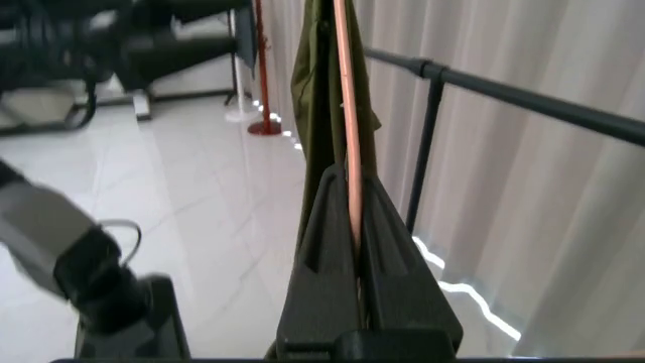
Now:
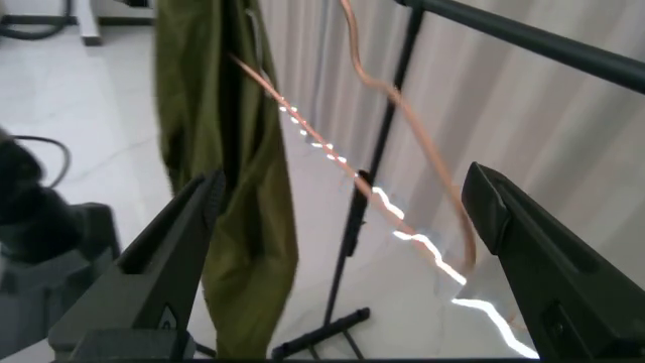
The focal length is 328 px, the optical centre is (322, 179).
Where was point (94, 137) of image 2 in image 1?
[144, 204]
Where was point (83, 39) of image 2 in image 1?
[136, 116]
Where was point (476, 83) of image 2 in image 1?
[503, 130]
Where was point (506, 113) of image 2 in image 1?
[538, 157]
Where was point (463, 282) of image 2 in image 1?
[517, 337]
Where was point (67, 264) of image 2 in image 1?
[135, 334]
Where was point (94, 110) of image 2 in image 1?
[144, 179]
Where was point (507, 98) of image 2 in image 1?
[537, 142]
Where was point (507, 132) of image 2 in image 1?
[542, 175]
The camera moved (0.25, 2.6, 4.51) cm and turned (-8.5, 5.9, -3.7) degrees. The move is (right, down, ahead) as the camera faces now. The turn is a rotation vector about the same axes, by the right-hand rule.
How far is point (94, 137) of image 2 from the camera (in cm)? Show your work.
Same point in image 1: (144, 204)
Lens distortion: small
Without the rotation = (144, 204) rotated by (8.5, -5.9, 3.7) degrees = (97, 142)
Parallax in y = 142 − 137 = 5 px, too small to triangulate
Depth by eye ≈ 189.0 cm
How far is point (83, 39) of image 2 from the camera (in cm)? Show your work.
Same point in image 1: (136, 116)
Lens distortion: small
Without the rotation = (136, 116) rotated by (8.5, -5.9, 3.7) degrees = (85, 43)
Parallax in y = 43 − 39 = 4 px, too small to triangulate
Depth by eye ≈ 294.8 cm
